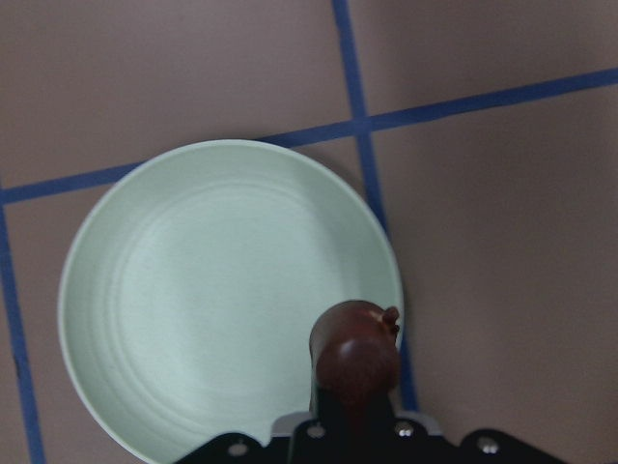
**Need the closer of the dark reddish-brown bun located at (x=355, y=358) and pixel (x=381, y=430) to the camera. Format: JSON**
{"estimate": "pixel (x=381, y=430)"}

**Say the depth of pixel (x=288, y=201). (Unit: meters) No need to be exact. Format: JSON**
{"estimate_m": 0.28}

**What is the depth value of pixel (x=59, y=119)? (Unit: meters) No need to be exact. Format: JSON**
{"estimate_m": 0.29}

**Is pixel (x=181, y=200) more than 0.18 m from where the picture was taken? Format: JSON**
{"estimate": true}

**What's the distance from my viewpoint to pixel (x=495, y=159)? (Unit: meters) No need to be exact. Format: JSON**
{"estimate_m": 0.28}

